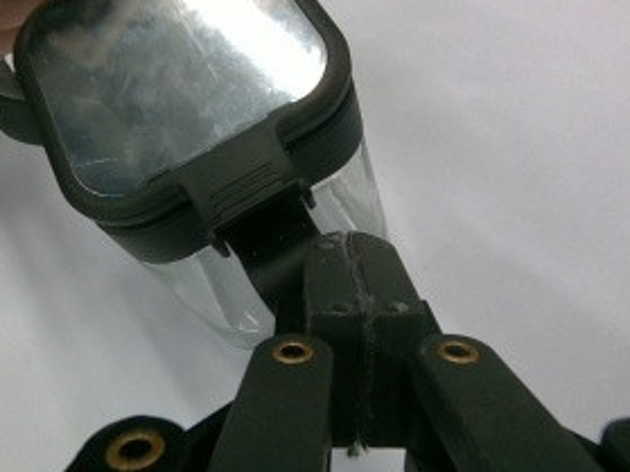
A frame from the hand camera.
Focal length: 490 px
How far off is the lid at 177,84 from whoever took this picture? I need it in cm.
12.2 cm.
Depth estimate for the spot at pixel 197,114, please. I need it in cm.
11.8 cm.
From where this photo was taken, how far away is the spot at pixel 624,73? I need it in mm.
205 mm.
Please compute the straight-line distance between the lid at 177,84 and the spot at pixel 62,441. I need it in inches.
5.6 in.
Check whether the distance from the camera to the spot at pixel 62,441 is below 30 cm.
Yes.
